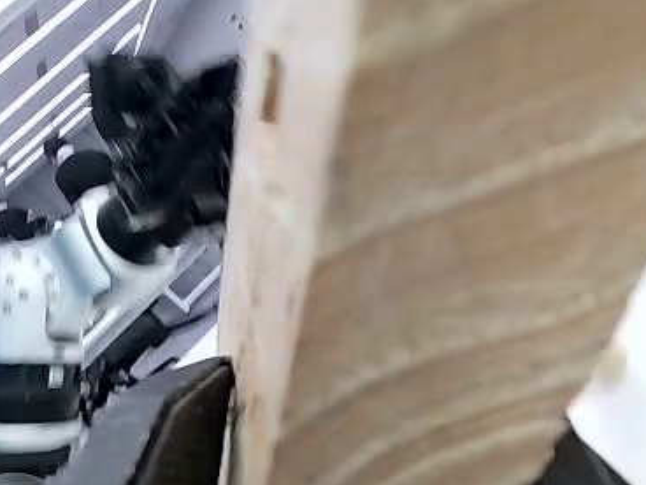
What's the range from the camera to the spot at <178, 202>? 30.6cm
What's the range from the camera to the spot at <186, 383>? 7.6cm
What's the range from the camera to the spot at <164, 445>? 6.3cm
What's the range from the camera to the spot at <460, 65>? 4.6cm
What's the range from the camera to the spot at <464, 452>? 5.7cm
